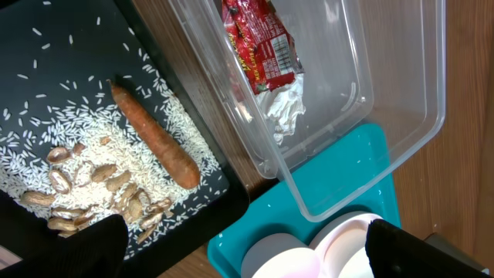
sideways and up-down fingertip shift to the black tray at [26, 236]: 20.1 centimetres left, then 10.7 centimetres down.
the carrot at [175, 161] left/right of gripper: Left.
remaining gripper advance to the carrot: 13.9 centimetres.
the black tray depth along approach from the jaw tips: 9.3 centimetres.
